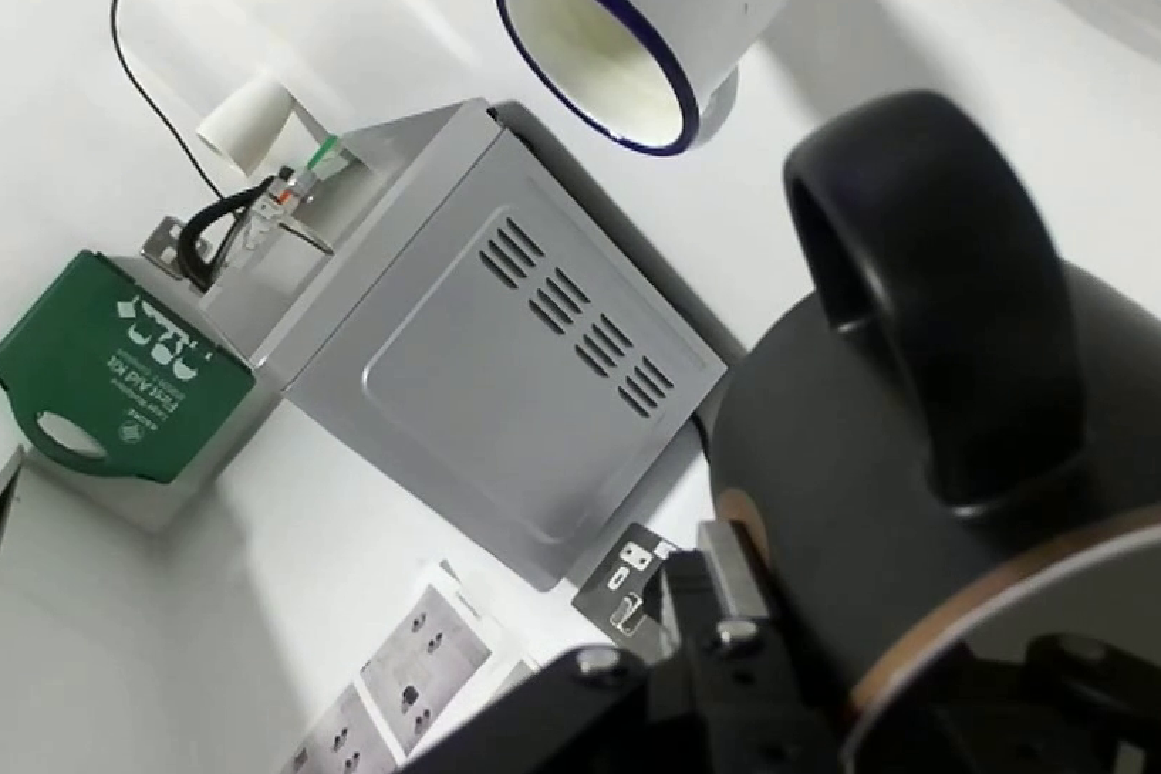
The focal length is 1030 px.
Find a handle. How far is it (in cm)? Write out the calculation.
Pixel: (931, 257)
Endpoints: (854, 110), (1037, 476)
Size in pixels = √((1037 − 854)² + (476 − 110)²) = 409 px
Actual size ≈ 4.9 cm
Distance from the camera = focal length × actual size / size in pixels = 1030 × 4.9 / 409 = 12.3 cm
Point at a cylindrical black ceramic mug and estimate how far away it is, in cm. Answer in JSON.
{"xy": [1006, 473], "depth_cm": 11.9}
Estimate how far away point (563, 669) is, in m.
0.120
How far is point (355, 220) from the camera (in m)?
0.657
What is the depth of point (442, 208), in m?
0.618
